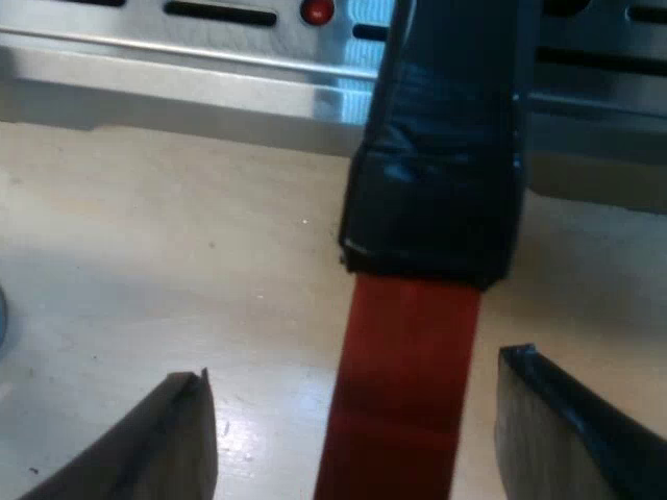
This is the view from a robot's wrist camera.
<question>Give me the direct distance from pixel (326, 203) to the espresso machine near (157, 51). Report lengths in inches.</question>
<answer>3.4 in</answer>
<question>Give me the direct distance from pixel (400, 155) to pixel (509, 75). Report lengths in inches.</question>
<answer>0.9 in</answer>
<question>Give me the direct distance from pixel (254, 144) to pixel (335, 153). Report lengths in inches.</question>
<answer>1.2 in</answer>
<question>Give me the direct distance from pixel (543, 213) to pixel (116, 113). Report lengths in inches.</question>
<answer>6.5 in</answer>
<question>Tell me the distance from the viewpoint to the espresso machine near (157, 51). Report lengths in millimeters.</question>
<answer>205 mm</answer>
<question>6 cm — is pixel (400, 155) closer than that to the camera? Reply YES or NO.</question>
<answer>NO</answer>
